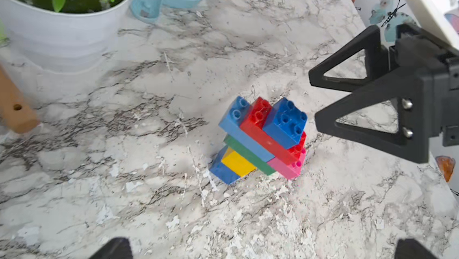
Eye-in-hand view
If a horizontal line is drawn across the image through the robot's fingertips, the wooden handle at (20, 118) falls above it.
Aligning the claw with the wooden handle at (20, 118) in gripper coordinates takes 22.4cm to the left and 4.5cm down.
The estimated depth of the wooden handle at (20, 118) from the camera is 25.4cm.
